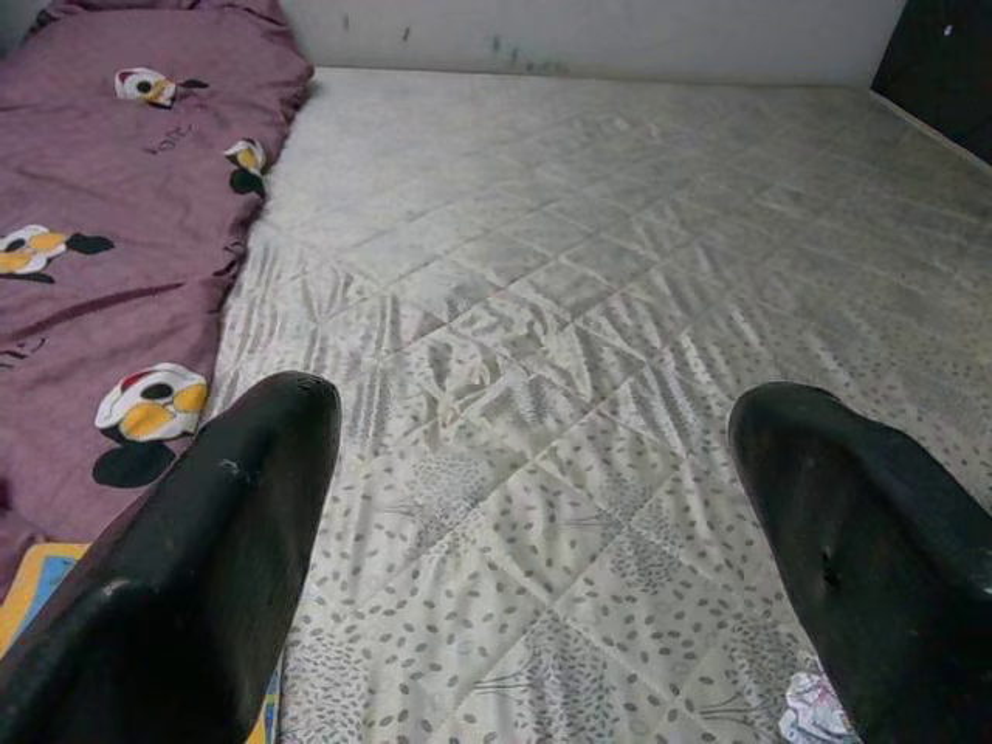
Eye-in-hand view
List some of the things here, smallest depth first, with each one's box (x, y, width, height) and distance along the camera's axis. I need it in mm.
1. yellow and blue book: [0, 542, 281, 202], 405 mm
2. purple cartoon blanket: [0, 0, 312, 598], 903 mm

